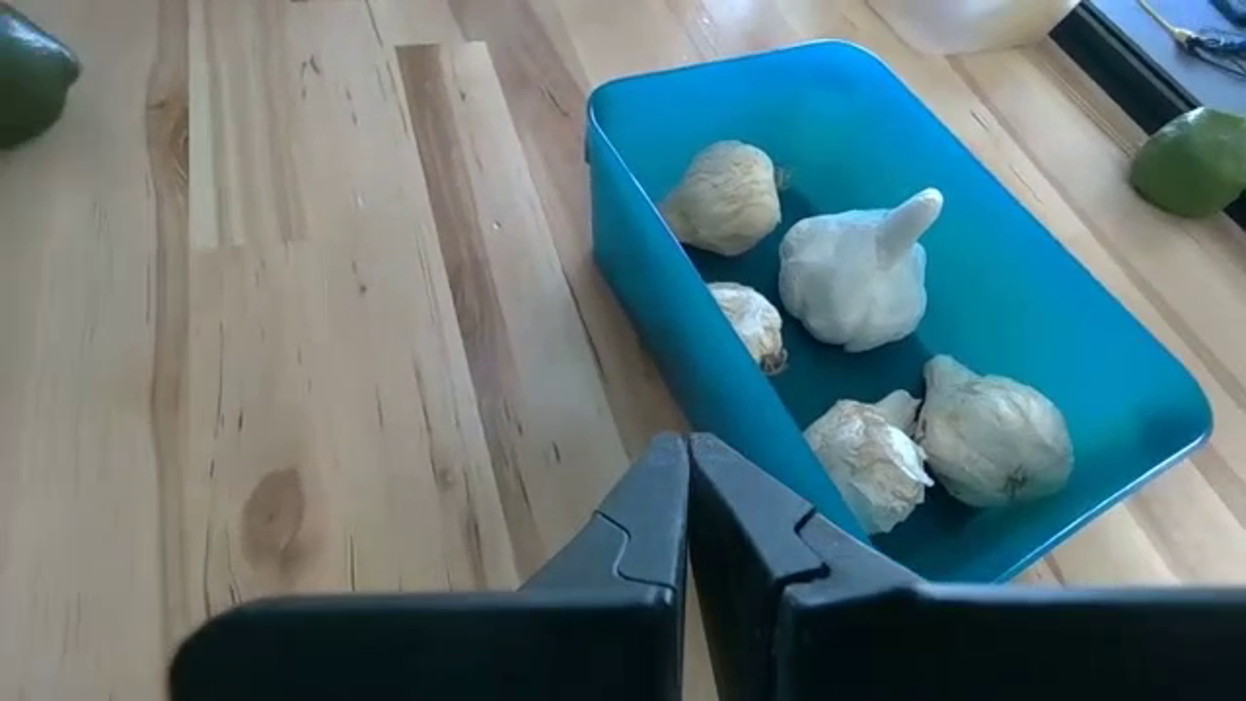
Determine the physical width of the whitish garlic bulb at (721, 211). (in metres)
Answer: Maybe 0.039 m.
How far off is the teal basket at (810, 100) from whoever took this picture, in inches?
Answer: It's about 10.1 in away.
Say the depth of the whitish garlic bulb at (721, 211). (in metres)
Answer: 0.234 m or so.
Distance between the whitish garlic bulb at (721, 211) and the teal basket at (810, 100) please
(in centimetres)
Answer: Roughly 6.8 cm in a straight line.
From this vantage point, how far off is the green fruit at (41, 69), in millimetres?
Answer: Estimated at 229 mm.
